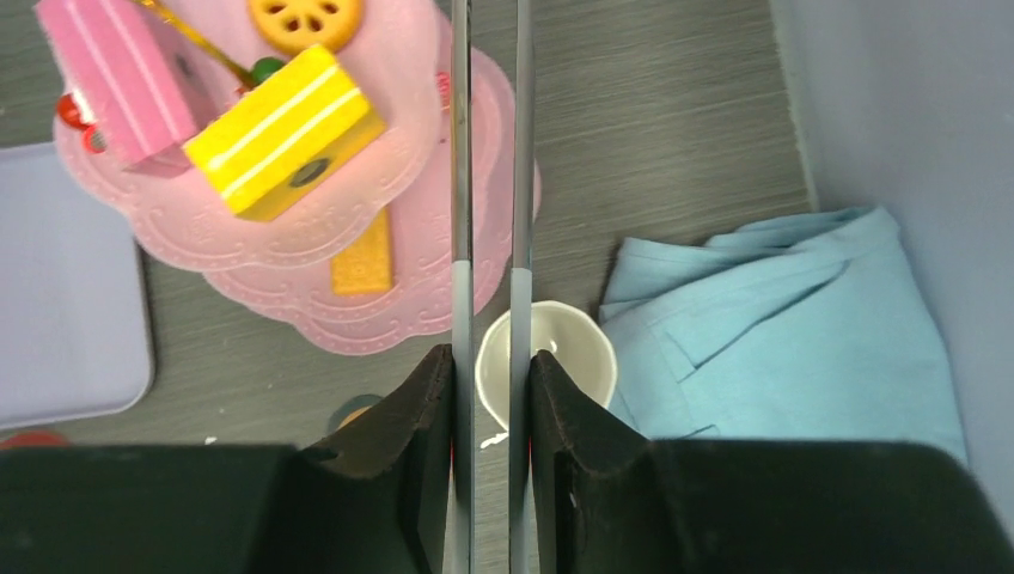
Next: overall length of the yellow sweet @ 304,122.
roughly 2.4 inches
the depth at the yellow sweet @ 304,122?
roughly 7.2 inches
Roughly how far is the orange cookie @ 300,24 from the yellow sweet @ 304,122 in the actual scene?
roughly 1.9 inches
